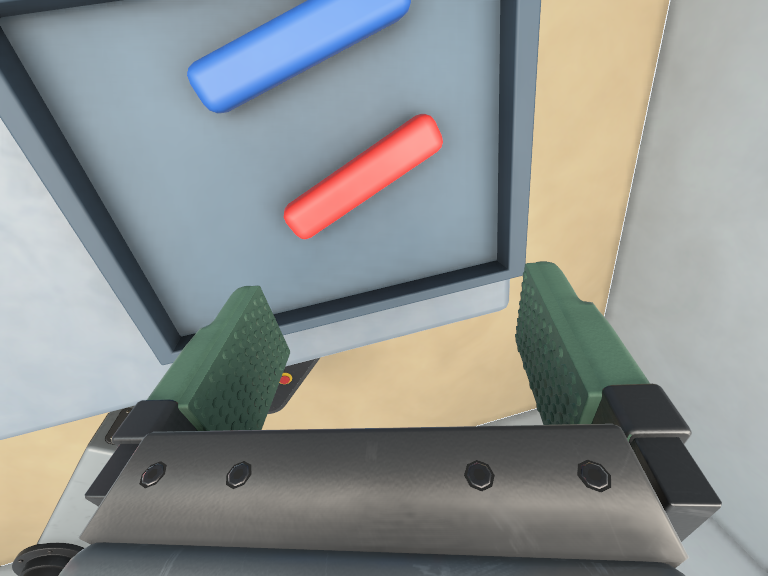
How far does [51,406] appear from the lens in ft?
0.997

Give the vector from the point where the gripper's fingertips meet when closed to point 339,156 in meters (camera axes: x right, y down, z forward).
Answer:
(-0.034, -0.101, 0.101)

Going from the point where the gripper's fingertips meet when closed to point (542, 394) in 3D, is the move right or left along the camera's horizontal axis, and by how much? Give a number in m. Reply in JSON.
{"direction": "right", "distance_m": 0.045}

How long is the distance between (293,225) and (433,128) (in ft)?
0.363

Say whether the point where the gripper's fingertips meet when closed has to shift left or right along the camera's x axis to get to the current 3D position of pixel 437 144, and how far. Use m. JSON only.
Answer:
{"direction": "right", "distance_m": 0.032}

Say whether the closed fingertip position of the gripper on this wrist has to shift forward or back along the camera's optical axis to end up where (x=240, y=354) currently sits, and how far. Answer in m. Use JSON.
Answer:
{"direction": "back", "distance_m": 0.022}

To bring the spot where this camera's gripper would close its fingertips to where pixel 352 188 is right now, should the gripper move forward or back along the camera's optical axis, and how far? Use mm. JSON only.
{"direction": "forward", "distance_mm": 90}

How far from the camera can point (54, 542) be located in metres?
0.459

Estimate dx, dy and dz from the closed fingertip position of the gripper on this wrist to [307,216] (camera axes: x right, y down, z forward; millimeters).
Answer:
(-54, -57, 92)

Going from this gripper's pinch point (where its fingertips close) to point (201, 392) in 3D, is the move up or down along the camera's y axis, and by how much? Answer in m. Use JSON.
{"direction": "down", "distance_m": 0.019}

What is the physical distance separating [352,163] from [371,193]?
0.074 feet

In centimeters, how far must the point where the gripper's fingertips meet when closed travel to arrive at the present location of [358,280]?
15.2

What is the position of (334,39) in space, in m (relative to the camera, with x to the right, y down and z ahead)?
(-0.027, -0.134, 0.181)

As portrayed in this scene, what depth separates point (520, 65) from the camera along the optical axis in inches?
8.29

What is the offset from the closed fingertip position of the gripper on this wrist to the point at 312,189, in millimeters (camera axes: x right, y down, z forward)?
(-51, -76, 93)

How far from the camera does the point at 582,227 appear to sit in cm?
136.0

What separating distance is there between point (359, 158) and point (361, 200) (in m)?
0.027

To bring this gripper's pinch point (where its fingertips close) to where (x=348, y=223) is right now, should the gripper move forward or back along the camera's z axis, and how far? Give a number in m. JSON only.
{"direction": "forward", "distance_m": 0.125}

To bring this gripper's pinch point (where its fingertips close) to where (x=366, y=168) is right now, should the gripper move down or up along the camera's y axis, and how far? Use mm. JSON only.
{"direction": "up", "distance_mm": 87}

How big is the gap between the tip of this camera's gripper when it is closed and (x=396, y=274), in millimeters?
155
